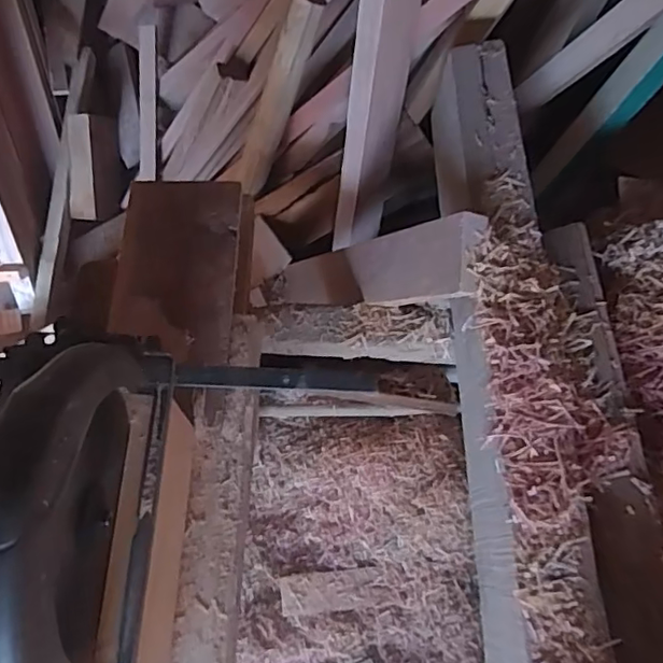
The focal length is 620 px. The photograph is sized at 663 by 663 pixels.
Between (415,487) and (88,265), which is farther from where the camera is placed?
(88,265)

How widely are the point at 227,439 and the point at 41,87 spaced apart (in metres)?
0.960

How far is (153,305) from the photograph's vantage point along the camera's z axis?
573 mm

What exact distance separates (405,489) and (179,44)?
3.185ft

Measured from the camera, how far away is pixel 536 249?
23.86 inches

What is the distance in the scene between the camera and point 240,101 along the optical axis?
1.039 metres

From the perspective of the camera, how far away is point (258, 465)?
1.174m

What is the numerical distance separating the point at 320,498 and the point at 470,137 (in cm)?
71.7

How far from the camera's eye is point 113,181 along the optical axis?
127.0 cm

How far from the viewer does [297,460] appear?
117.0 cm

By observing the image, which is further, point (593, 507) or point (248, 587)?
point (248, 587)

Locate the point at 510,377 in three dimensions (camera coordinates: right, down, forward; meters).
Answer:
(0.153, 0.039, 0.547)

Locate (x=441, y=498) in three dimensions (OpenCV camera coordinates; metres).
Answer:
(0.179, 0.274, 1.033)

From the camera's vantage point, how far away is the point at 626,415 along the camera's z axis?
0.567 metres

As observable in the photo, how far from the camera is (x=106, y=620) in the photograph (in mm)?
394

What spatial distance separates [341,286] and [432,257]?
0.746ft

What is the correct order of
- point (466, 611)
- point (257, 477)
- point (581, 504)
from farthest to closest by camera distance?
point (257, 477), point (466, 611), point (581, 504)

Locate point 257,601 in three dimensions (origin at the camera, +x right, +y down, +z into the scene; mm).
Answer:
(-130, 469, 1069)

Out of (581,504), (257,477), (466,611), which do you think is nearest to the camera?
(581,504)

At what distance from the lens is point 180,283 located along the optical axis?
58.1cm

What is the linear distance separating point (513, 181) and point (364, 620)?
0.787 meters

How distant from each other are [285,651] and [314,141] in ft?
2.778
